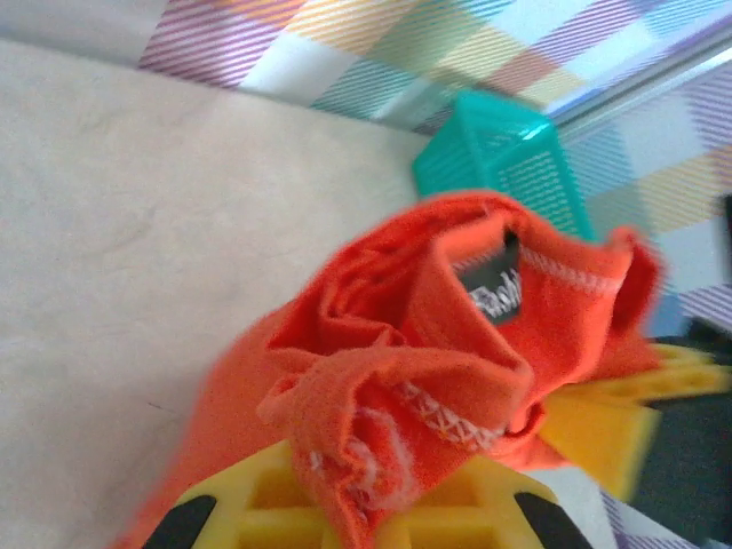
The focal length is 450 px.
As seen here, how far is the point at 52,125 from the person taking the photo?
11.56 inches

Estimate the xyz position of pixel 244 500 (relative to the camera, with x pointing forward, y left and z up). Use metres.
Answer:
(0.062, 0.016, -0.031)

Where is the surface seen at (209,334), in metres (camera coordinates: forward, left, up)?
(0.327, 0.109, -0.043)

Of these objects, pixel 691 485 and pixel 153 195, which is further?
pixel 153 195

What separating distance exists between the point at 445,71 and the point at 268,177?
9.09 inches

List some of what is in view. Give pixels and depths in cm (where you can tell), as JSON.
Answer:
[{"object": "dark neck label", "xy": [499, 295]}, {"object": "teal basket", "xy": [504, 161], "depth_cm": 67.7}, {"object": "inside-out t-shirt", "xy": [424, 355], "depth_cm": 6.5}]

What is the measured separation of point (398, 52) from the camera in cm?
42.6

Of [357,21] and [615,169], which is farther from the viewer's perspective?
[615,169]

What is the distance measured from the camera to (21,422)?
0.794 feet

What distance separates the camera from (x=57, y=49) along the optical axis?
314mm

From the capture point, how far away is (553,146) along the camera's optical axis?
2.090 ft

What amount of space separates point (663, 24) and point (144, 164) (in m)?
0.573

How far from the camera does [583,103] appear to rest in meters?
0.661

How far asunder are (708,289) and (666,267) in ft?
0.190

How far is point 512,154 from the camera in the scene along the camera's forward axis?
0.668 m

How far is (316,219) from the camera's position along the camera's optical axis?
428 mm

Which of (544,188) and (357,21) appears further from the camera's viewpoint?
(544,188)

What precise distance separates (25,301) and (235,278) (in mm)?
136
